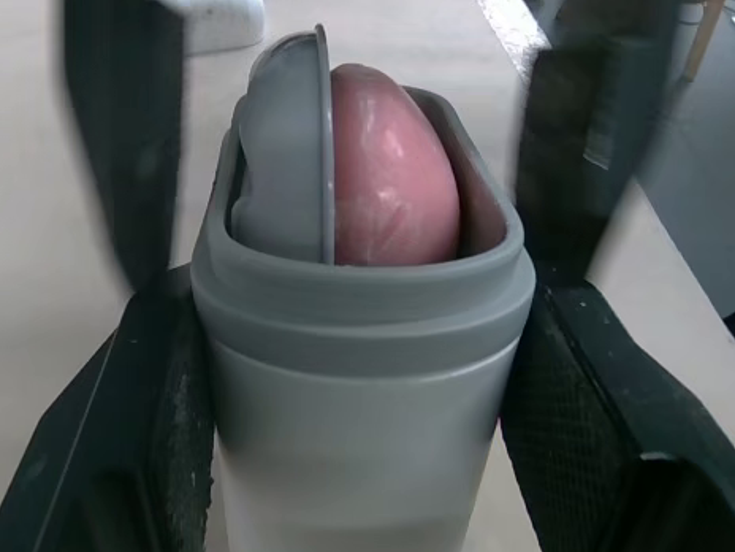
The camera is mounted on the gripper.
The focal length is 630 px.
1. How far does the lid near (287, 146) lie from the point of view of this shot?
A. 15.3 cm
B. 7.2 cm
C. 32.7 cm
B
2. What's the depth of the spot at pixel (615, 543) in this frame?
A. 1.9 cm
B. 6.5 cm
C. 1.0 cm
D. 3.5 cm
B
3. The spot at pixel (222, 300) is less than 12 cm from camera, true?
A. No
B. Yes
B
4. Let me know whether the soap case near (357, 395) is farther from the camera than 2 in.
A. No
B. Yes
B
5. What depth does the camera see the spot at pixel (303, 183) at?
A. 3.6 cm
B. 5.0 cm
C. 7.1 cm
C
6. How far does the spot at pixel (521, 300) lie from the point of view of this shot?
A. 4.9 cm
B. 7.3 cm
B
